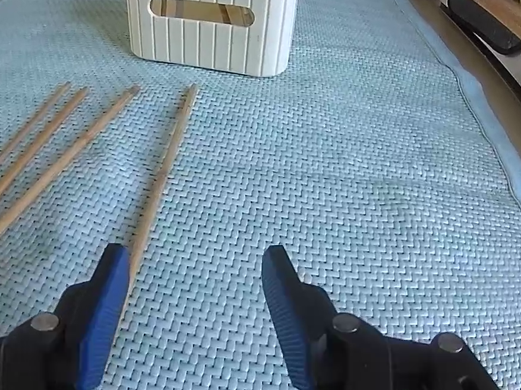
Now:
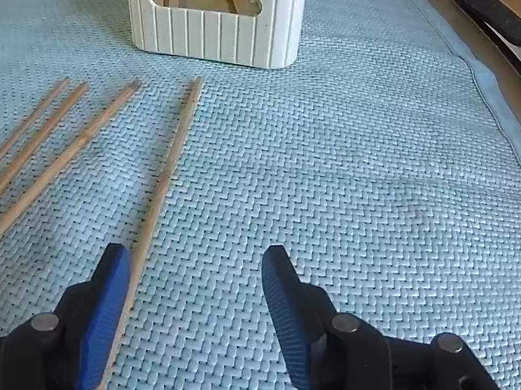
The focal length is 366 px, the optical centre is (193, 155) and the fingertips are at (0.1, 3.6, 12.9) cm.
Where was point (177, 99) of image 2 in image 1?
[173, 104]
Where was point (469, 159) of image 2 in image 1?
[451, 162]
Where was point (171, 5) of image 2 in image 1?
[169, 15]
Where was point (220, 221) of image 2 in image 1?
[213, 216]
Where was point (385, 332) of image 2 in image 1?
[379, 327]
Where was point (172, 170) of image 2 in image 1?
[168, 170]
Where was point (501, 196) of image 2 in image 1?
[483, 196]
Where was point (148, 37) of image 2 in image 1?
[145, 45]
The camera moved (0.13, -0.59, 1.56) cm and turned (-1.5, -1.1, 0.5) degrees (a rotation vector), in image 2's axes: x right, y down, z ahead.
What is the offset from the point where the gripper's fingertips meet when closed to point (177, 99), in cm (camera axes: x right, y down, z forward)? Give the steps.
Match in image 1: (173, 104)
Lens distortion: small
With the camera's turn undone = (173, 104) rotated by (1.5, 1.1, -0.5) degrees = (179, 94)
Parallax in y = 94 - 99 = -5 px, too small to triangulate
Depth by eye ≈ 27.5 cm
Right of the camera = (x - centre x) · depth / focal length = (177 - 193) · 27.5 / 366 = -1.2 cm
Down from the camera = (y - centre y) · depth / focal length = (99 - 155) · 27.5 / 366 = -4.2 cm
Offset = (right, down, depth) - fingertips = (-1.2, -4.2, 27.5) - (0.1, 3.6, 12.9) = (-1.3, -7.8, 14.6) cm
If I closed now, would that point be between the fingertips? no
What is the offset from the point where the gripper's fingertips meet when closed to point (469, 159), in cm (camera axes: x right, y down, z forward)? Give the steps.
Match in image 1: (451, 162)
Lens distortion: too large to triangulate
Depth by eye ≈ 22.7 cm
Right of the camera ≈ 21.6 cm
Down from the camera ≈ 0.3 cm
Offset = (right, down, depth) - fingertips = (21.6, 0.3, 22.7) - (0.1, 3.6, 12.9) = (21.5, -3.3, 9.8) cm
If I closed now, would that point be between the fingertips? no
